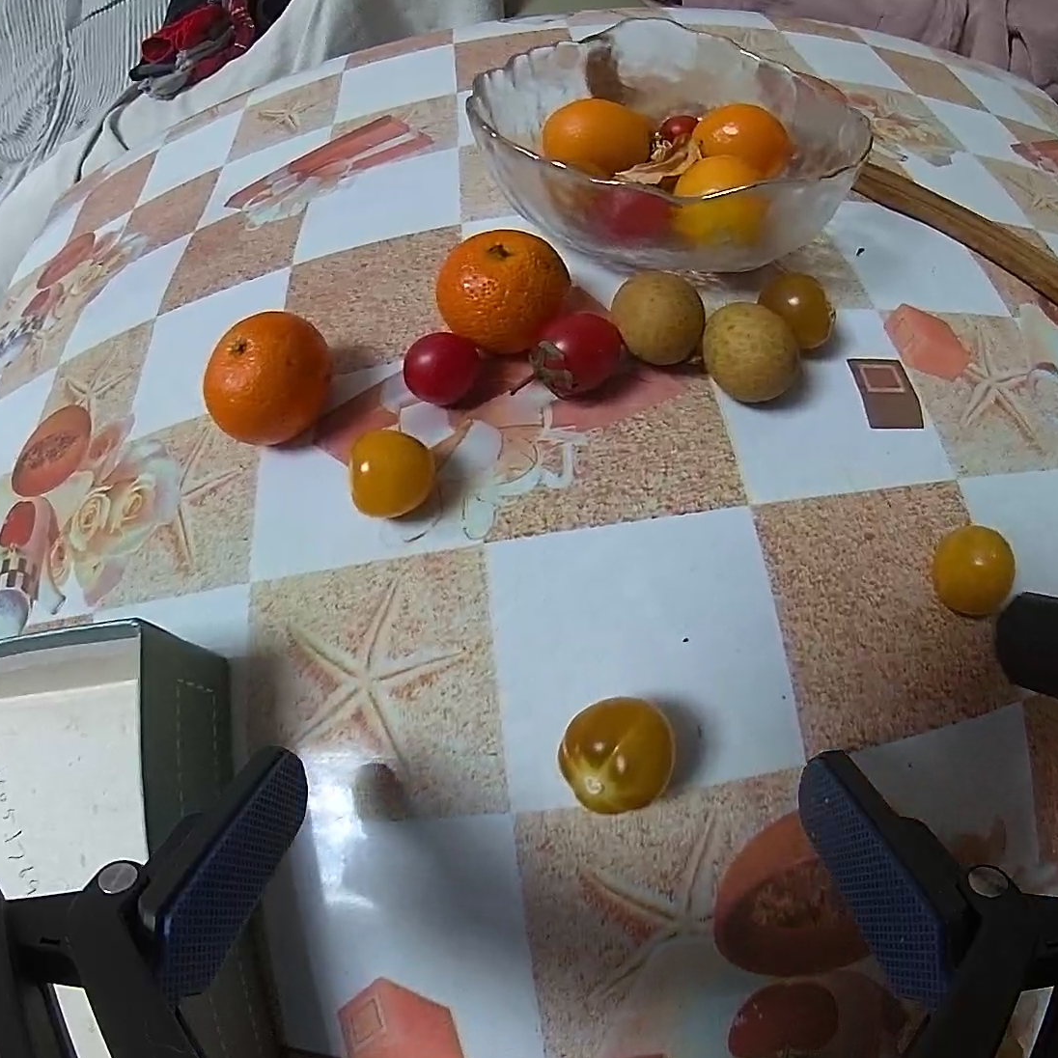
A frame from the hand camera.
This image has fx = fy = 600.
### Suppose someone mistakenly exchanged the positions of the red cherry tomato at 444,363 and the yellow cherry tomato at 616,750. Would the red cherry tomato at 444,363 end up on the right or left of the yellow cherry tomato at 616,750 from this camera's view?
right

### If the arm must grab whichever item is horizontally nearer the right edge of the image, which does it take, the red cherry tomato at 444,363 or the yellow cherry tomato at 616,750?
the yellow cherry tomato

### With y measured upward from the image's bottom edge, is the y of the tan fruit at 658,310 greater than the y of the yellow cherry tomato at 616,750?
yes

